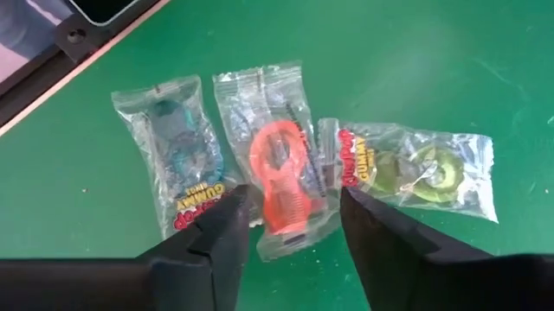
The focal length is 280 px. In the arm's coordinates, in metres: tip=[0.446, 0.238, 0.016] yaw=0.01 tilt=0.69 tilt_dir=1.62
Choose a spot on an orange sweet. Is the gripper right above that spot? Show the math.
Orange sweet: pixel (281, 168)
Spot straight below the gripper: (303, 203)
Offset right in the picture ≈ -0.009 m
Offset up in the picture ≈ 0.014 m
Picture right, in the arm's axes = (cos(yaw), sin(yaw)) = (cos(0.01), sin(0.01)) = (1.000, 0.010)
Picture up, in the arm's axes = (-sin(yaw), cos(yaw)) = (-0.010, 1.000)
Move = offset right × picture right + offset up × picture up = -0.009 × (1.000, 0.010) + 0.014 × (-0.010, 1.000) = (-0.009, 0.014) m
New position = tip + move = (0.446, 0.238) + (-0.009, 0.014) = (0.437, 0.252) m
Length of the move = √((-0.009)² + 0.014²) = 0.017 m
Lined up (within 0.02 m)? 0.017 < 0.02, so yes
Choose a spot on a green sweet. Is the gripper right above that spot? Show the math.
Green sweet: pixel (415, 168)
Spot straight below the gripper: (303, 203)
Offset right in the picture ≈ 0.049 m
Offset up in the picture ≈ 0.017 m
Picture right, in the arm's axes = (cos(yaw), sin(yaw)) = (cos(0.01), sin(0.01)) = (1.000, 0.010)
Picture up, in the arm's axes = (-sin(yaw), cos(yaw)) = (-0.010, 1.000)
Move = offset right × picture right + offset up × picture up = 0.049 × (1.000, 0.010) + 0.017 × (-0.010, 1.000) = (0.049, 0.017) m
New position = tip + move = (0.446, 0.238) + (0.049, 0.017) = (0.495, 0.255) m
Length of the move = √(0.049² + 0.017²) = 0.052 m
Lined up (within 0.02 m)? 0.052 ≥ 0.02, so no
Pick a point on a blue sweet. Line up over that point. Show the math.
Blue sweet: pixel (183, 160)
Spot straight below the gripper: (303, 203)
Offset right in the picture ≈ -0.050 m
Offset up in the picture ≈ 0.018 m
Picture right, in the arm's axes = (cos(yaw), sin(yaw)) = (cos(0.01), sin(0.01)) = (1.000, 0.010)
Picture up, in the arm's axes = (-sin(yaw), cos(yaw)) = (-0.010, 1.000)
Move = offset right × picture right + offset up × picture up = -0.050 × (1.000, 0.010) + 0.018 × (-0.010, 1.000) = (-0.050, 0.017) m
New position = tip + move = (0.446, 0.238) + (-0.050, 0.017) = (0.396, 0.255) m
Length of the move = √((-0.050)² + 0.017²) = 0.053 m
Lined up to begin with (within 0.02 m)? 0.053 ≥ 0.02, so no
